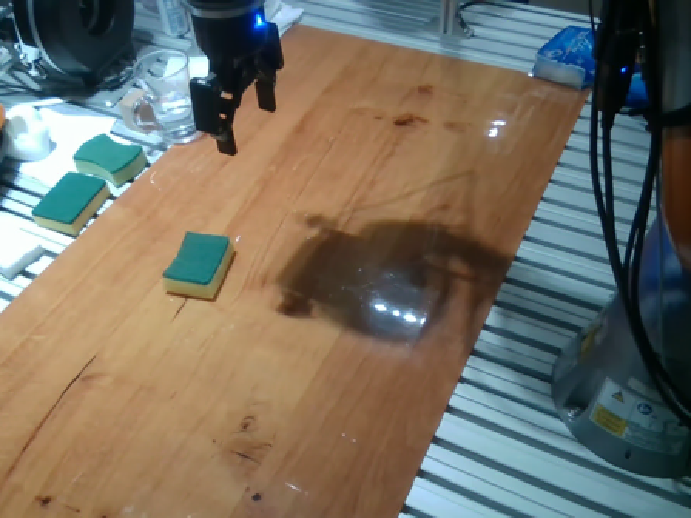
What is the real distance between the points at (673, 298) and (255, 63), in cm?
48.7
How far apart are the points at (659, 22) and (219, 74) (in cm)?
42.8
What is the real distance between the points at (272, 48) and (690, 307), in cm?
51.9
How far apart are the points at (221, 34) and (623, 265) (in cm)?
46.2
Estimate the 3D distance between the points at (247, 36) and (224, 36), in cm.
2.3
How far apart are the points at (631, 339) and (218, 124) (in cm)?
47.1
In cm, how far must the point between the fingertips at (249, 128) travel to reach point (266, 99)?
4.5
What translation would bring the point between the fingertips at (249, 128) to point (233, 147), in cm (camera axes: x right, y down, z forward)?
-1.2, 2.9, -3.8
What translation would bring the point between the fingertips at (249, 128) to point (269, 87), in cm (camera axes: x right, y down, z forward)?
2.4, -4.9, -0.2
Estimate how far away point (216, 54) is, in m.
0.726
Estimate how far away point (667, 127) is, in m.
0.499
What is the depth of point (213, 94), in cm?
72.9
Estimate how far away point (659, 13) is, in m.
0.485
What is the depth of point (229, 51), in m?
0.721
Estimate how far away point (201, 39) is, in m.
0.723
